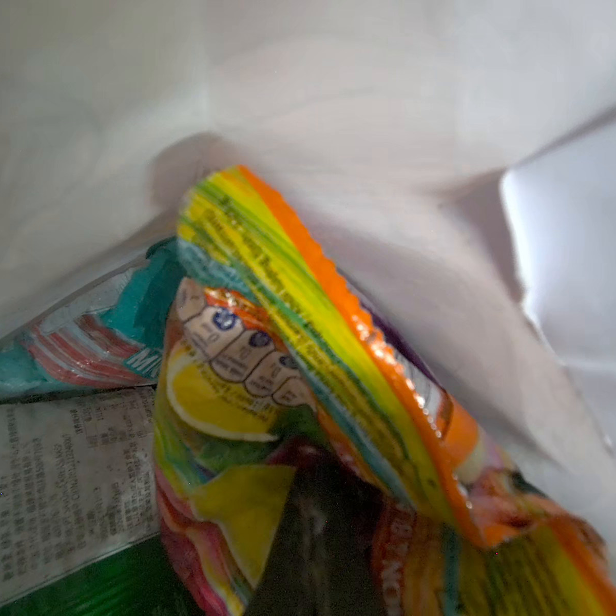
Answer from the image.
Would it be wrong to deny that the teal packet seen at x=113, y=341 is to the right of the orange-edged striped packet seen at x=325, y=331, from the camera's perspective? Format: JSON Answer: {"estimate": "no"}
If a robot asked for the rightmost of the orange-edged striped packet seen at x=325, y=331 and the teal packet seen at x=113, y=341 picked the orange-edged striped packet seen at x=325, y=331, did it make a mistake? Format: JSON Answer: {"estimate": "no"}
